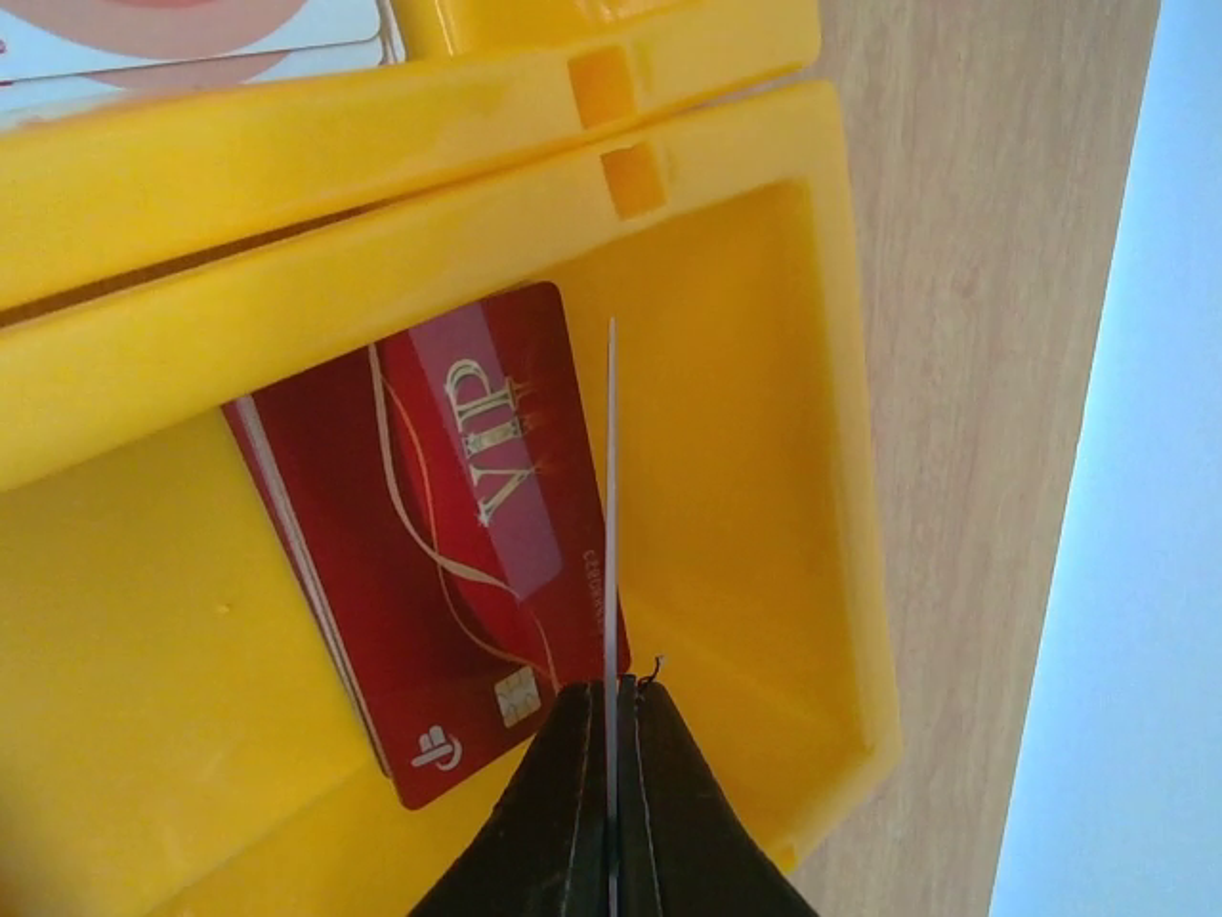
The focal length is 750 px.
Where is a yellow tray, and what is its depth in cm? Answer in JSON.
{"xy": [188, 768], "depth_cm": 13.8}
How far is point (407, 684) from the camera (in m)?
0.128
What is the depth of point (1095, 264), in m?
0.312
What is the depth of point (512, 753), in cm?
14.8
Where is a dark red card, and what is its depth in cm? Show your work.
Position in the image: (422, 467)
Edges: (316, 608), (594, 487)
Size in the image = √((594 - 316)² + (608 - 487)²) = 303 px
Physical size ≈ 5.2 cm
Depth = focal length × physical size / size in the image = 750 × 5.2 / 303 = 12.9 cm
